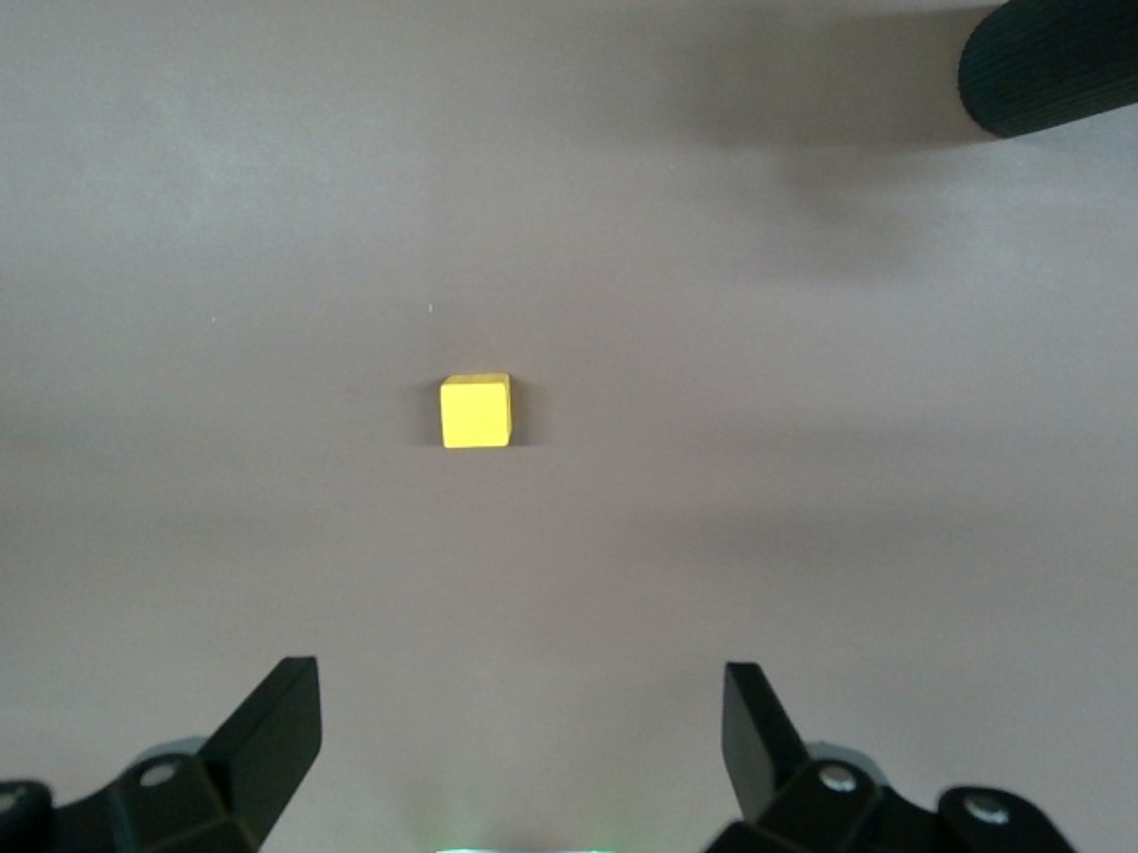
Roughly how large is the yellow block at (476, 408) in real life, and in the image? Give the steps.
Real span ≈ 5.4 cm
Edge pixels: (476, 375), (476, 446)
Span in the image = 446 - 375 = 71 px
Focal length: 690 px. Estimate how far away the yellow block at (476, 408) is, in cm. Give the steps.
Distance from the camera = focal length * real span / span in the image = 690 * 5.4 / 71 = 52.5 cm
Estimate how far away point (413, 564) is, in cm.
60.0
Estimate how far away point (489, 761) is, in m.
0.650
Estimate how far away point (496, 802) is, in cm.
66.1
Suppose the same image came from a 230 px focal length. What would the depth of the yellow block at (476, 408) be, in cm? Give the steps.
Distance from the camera = focal length * real span / span in the image = 230 * 5.4 / 71 = 17.5 cm
